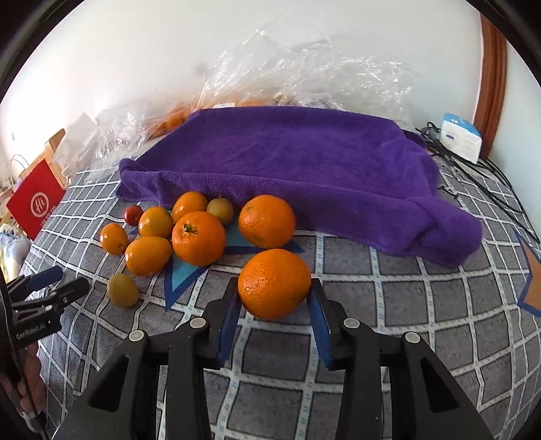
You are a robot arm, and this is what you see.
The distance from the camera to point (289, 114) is 29.3 cm.
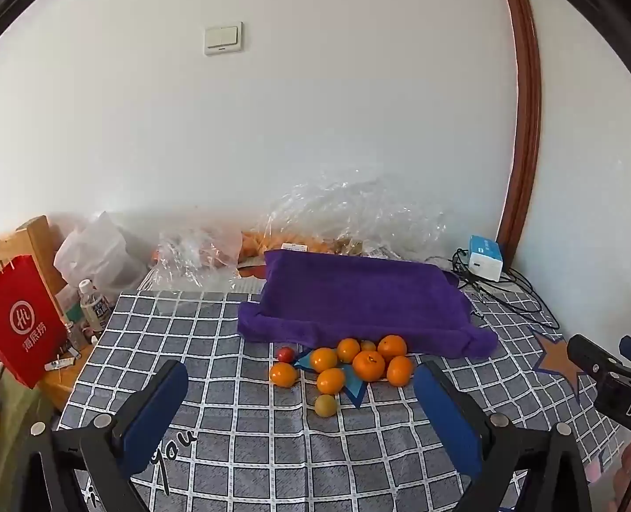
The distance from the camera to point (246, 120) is 55.3 cm.
